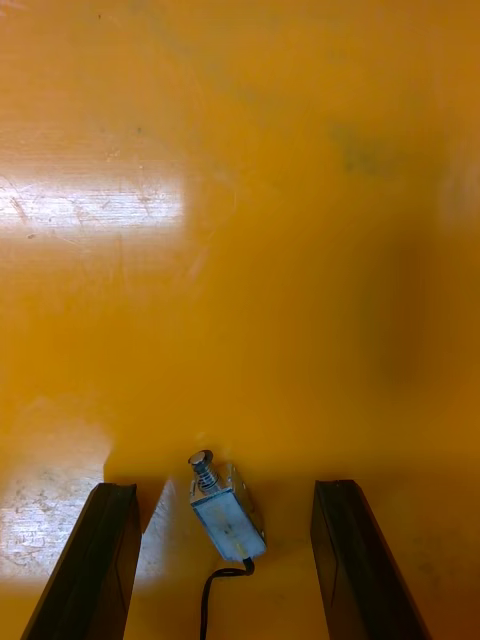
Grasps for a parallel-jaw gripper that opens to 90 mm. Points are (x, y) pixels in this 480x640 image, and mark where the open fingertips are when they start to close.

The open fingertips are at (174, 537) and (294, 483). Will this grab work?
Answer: Yes

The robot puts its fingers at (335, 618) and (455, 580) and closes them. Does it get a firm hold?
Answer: No

